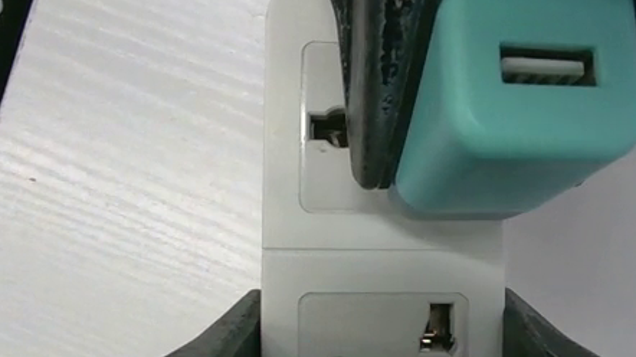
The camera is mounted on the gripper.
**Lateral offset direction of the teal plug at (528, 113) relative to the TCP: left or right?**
right

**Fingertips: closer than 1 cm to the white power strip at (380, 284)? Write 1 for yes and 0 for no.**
0

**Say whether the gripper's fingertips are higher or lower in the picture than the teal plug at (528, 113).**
lower

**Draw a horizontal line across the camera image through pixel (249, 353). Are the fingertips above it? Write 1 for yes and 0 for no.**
1

